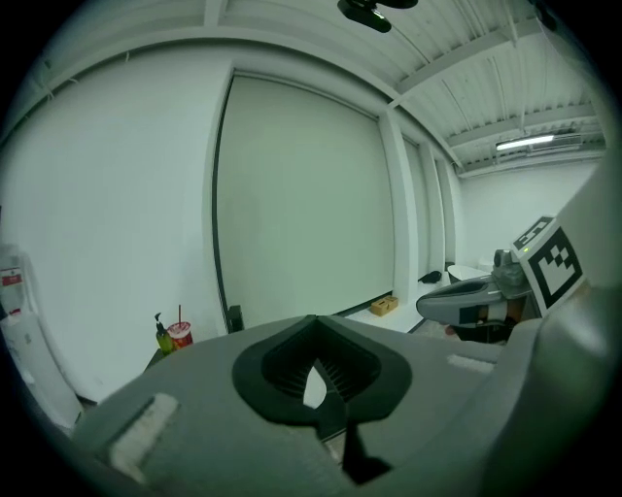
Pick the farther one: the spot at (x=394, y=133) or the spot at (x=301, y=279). The farther one is the spot at (x=394, y=133).
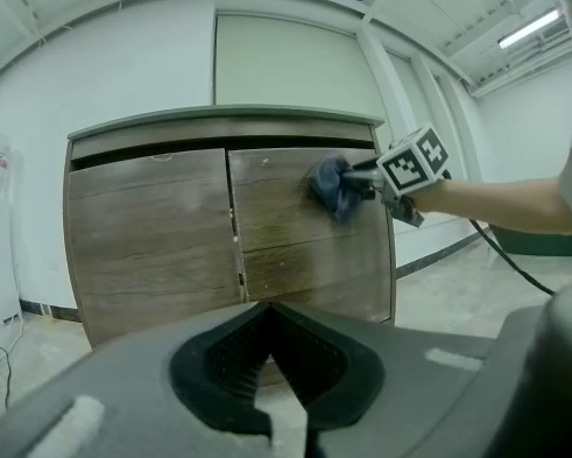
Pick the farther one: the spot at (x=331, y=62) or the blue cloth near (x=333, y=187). The farther one is the spot at (x=331, y=62).
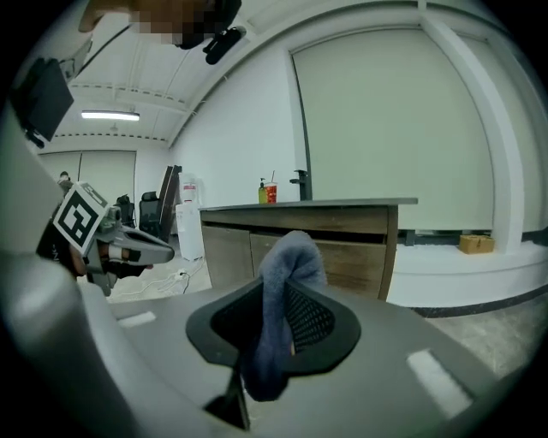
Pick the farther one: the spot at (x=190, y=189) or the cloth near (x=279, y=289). The farther one is the spot at (x=190, y=189).
